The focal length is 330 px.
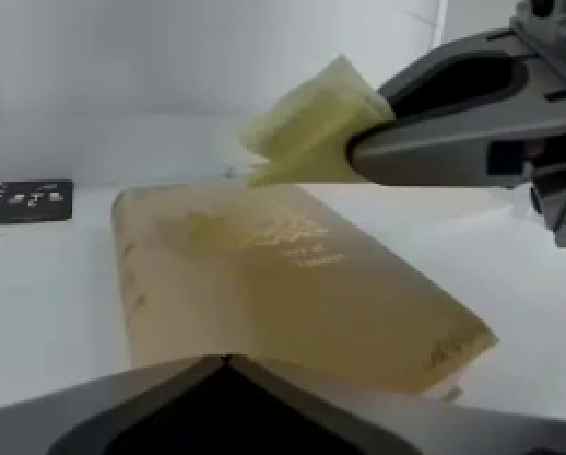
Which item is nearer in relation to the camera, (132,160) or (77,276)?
(77,276)

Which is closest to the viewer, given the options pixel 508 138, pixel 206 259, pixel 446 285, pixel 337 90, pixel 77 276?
pixel 508 138

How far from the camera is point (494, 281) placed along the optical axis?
0.303 meters

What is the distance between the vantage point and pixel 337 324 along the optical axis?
15.7 cm

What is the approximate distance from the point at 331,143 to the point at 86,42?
0.311 metres

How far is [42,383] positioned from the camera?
0.131 m

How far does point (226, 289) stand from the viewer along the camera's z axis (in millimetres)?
160

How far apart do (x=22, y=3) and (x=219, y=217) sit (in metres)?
0.315

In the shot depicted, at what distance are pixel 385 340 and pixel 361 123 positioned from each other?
0.332 ft

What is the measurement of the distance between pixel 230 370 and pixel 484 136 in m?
0.129

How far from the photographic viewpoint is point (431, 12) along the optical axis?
0.530 meters

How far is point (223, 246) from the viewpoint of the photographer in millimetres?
195

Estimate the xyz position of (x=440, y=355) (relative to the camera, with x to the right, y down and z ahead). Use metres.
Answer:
(0.070, 0.056, 0.140)

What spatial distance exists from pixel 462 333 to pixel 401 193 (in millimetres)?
336

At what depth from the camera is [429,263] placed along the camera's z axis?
12.11 inches

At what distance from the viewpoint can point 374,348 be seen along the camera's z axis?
15.0cm

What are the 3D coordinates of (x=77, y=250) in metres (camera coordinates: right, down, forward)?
(-0.158, 0.020, 0.225)

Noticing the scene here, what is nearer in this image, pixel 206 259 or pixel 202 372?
pixel 202 372

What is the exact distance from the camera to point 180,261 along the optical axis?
0.174 meters

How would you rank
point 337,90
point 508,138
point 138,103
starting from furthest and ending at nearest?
point 138,103, point 337,90, point 508,138

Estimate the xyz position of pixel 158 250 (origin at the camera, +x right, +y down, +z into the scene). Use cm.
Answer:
(-7.1, 1.4, 17.9)

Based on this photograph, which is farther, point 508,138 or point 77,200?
point 77,200

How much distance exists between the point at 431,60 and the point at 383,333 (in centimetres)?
14.5
